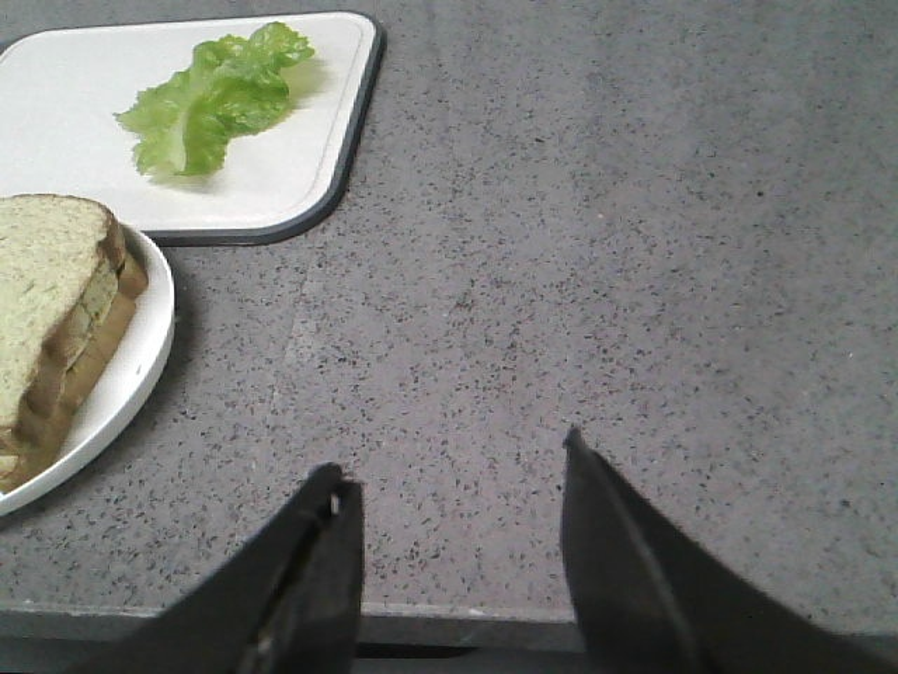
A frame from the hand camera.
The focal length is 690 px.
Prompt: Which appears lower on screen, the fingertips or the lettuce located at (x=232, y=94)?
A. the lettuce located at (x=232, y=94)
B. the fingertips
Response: B

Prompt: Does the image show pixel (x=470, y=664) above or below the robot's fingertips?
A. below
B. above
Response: A

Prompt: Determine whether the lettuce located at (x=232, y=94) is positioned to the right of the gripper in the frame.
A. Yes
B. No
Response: B

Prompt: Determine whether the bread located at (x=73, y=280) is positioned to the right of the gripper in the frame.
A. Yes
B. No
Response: B

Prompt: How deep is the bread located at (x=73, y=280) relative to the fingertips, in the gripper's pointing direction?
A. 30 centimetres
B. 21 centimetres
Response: B

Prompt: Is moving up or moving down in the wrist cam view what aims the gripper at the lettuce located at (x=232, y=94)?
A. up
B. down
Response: A

